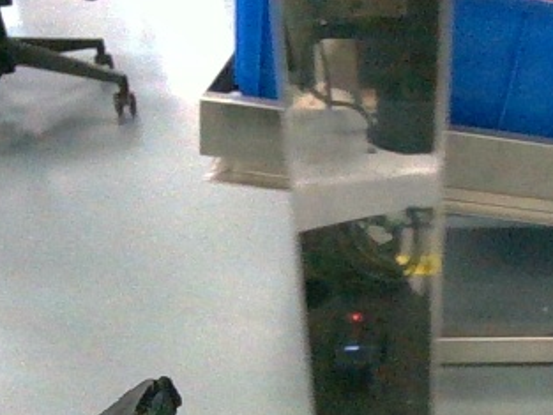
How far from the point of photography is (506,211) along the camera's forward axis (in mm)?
844

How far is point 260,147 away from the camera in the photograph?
33.18 inches

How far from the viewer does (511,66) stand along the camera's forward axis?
0.797m

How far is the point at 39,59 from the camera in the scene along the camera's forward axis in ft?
6.279

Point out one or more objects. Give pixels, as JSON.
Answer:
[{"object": "steel post", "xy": [364, 154]}]
